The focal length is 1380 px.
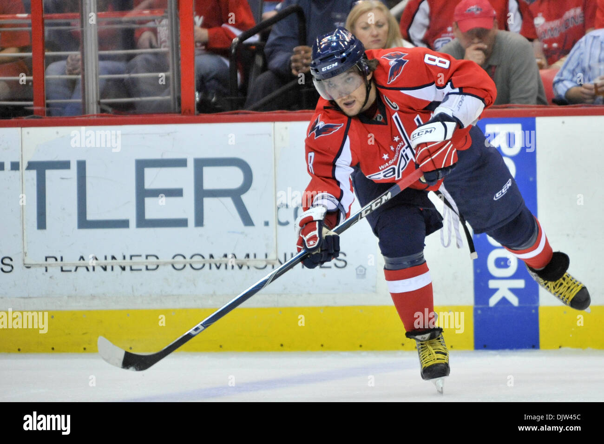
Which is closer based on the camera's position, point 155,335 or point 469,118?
point 469,118

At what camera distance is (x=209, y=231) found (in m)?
7.43

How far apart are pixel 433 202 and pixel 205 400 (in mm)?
2698

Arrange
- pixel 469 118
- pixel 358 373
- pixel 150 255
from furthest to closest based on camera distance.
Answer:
pixel 150 255
pixel 358 373
pixel 469 118

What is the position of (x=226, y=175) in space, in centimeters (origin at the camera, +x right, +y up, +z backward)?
(-41, 25, -742)

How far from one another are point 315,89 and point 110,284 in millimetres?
1563

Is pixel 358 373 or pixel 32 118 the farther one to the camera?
pixel 32 118

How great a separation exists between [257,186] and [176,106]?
77 centimetres

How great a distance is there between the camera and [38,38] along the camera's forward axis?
7988 millimetres

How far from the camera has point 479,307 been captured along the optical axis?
724 centimetres

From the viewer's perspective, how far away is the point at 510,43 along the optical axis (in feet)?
24.9

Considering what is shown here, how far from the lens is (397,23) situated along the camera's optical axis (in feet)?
25.6

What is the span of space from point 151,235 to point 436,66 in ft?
8.47

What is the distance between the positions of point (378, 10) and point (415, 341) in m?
1.80

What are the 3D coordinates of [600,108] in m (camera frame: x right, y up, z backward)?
(1.56, 0.59, -7.21)

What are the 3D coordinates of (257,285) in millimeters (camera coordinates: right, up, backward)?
(-175, -251, -5441)

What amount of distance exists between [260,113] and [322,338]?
1.28 m

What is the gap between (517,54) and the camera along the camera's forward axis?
7570 millimetres

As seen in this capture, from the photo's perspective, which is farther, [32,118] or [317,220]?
[32,118]

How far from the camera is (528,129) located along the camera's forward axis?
23.9 ft

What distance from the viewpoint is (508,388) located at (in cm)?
523

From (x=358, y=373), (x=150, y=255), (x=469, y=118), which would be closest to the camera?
(x=469, y=118)

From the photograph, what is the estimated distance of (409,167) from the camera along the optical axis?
558cm
